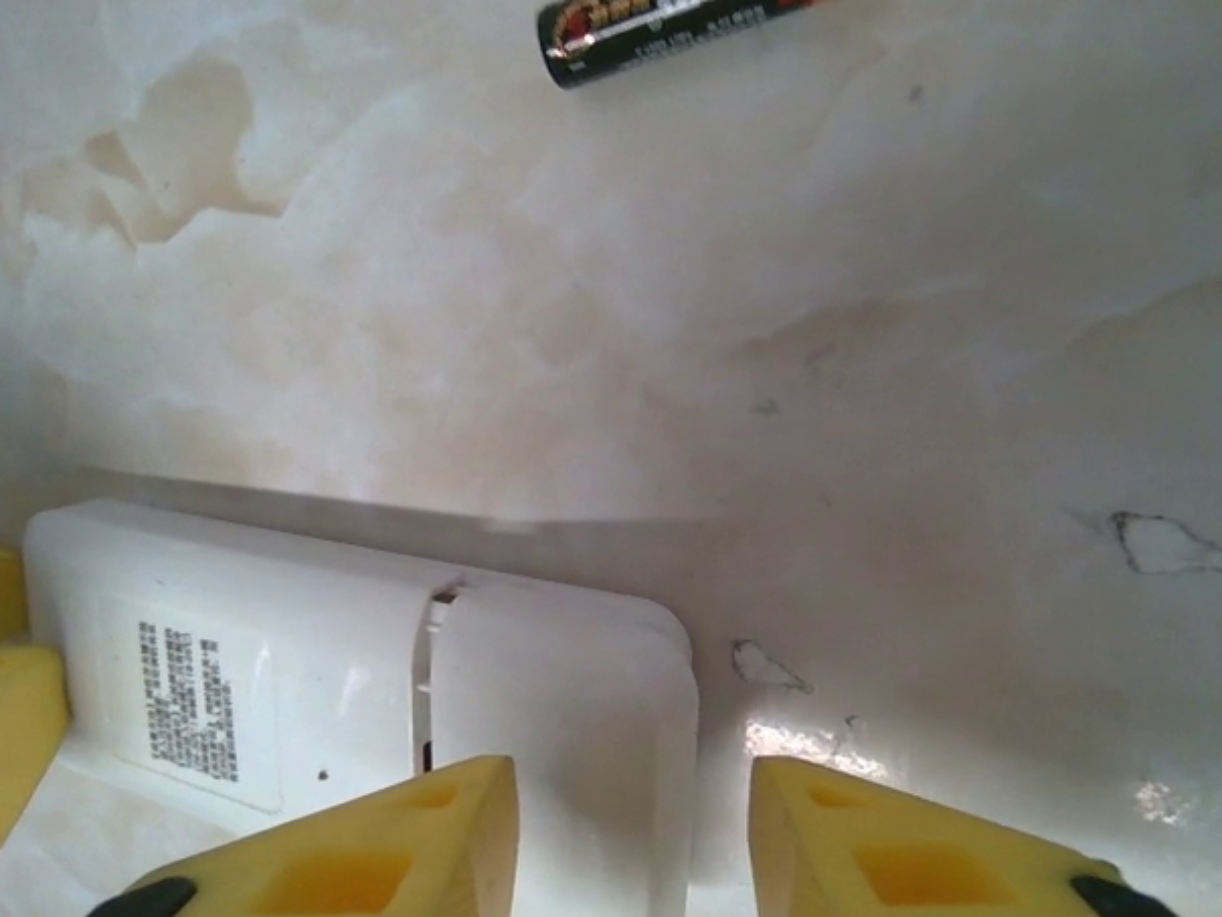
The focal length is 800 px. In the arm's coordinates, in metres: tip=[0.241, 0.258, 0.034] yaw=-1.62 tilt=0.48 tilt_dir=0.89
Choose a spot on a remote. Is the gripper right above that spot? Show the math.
Remote: at (247, 610)
Where the gripper would land: (659, 762)
Offset right in the picture ≈ -0.068 m
Offset up in the picture ≈ 0.012 m
Picture right, in the arm's axes = (cos(yaw), sin(yaw)) = (cos(-1.62), sin(-1.62)) = (-0.049, -0.999)
Picture up, in the arm's axes = (-sin(yaw), cos(yaw)) = (0.999, -0.049)
Move = offset right × picture right + offset up × picture up = -0.068 × (-0.049, -0.999) + 0.012 × (0.999, -0.049) = (0.015, 0.067) m
Goal = tip + move = (0.241, 0.258) + (0.015, 0.067) = (0.256, 0.325) m
Distance to move = √(0.015² + 0.067²) = 0.069 m
Lined up (within 0.02 m)? 0.069 ≥ 0.02, so no
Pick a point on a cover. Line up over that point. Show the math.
Cover: at (571, 709)
Where the gripper would land: (659, 762)
Offset right in the picture ≈ -0.012 m
Offset up in the picture ≈ 0.005 m
Picture right, in the arm's axes = (cos(yaw), sin(yaw)) = (cos(-1.62), sin(-1.62)) = (-0.049, -0.999)
Picture up, in the arm's axes = (-sin(yaw), cos(yaw)) = (0.999, -0.049)
Move = offset right × picture right + offset up × picture up = -0.012 × (-0.049, -0.999) + 0.005 × (0.999, -0.049) = (0.006, 0.012) m
Goal = tip + move = (0.241, 0.258) + (0.006, 0.012) = (0.247, 0.270) m
Distance to move = √(0.006² + 0.012²) = 0.013 m
Lined up before moving (within 0.02 m)? 0.013 < 0.02, so yes
